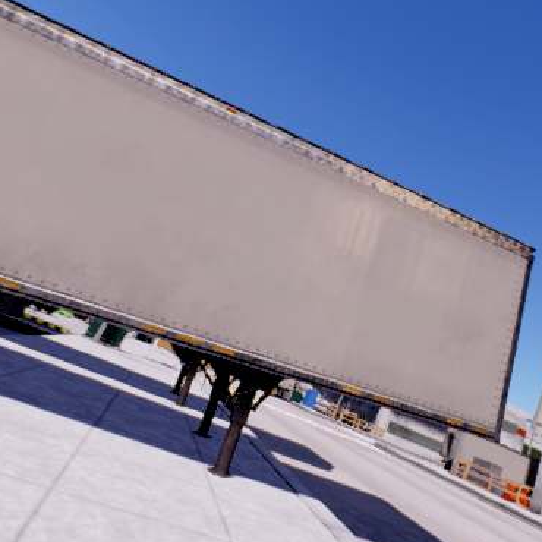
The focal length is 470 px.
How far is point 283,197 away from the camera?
578cm

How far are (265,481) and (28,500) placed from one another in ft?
11.6

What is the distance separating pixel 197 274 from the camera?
5.45 metres

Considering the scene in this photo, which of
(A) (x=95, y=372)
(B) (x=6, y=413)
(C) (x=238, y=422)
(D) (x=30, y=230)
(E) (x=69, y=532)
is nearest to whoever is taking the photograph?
(E) (x=69, y=532)

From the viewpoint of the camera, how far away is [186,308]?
538 centimetres

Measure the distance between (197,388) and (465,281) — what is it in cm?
1247

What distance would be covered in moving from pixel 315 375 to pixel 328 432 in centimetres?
2415

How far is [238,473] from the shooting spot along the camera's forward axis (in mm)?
5839

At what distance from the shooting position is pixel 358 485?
10880 millimetres

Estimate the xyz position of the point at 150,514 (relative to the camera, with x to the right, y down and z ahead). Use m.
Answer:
(-0.79, 1.67, 3.47)

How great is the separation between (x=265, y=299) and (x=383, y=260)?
64.3 inches

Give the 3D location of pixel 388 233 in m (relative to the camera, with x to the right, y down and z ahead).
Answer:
(1.59, -0.50, 6.04)

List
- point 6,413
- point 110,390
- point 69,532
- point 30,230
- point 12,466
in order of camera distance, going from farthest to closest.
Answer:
point 110,390
point 30,230
point 6,413
point 12,466
point 69,532

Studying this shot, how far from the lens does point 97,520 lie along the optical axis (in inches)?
121

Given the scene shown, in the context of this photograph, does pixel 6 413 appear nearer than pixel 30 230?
Yes

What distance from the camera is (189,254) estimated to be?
5.46 metres

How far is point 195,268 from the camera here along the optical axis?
545cm

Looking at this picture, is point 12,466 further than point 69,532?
Yes

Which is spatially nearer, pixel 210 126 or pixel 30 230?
pixel 30 230

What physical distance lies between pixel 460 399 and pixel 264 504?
286cm

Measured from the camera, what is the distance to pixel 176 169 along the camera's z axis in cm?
555

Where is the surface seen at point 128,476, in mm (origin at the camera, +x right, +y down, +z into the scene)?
(-1123, 1677, 4149)

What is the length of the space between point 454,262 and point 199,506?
4302 millimetres
